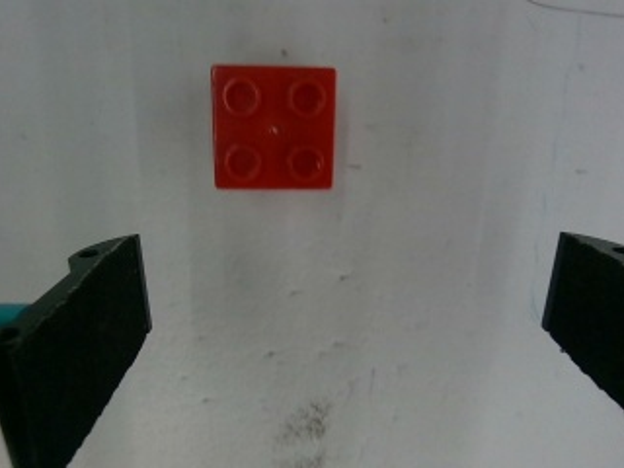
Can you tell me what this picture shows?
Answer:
A red toy brick with four round studs sits on a scuffed white surface between two black gripper fingers, with a bit of something teal at the left edge.
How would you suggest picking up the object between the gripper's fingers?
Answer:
Center the gripper over it and close gently on two opposite flat sides.
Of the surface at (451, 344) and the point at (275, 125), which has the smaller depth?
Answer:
the point at (275, 125)
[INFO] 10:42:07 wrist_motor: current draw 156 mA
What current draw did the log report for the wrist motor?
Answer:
156 mA
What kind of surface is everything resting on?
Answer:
A scuffed, whitish flat surface
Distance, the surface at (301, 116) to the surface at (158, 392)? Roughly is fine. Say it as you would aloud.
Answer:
twelve centimetres
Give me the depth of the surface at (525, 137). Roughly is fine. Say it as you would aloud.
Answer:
fifteen centimetres
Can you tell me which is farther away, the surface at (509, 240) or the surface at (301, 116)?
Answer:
the surface at (509, 240)
